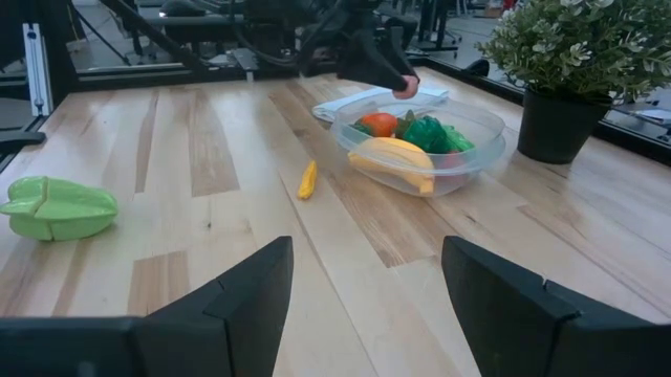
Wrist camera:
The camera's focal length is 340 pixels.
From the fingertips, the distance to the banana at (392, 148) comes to 21.4 cm.
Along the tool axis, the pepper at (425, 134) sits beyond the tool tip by 26.2 cm.
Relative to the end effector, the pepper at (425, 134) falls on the right.
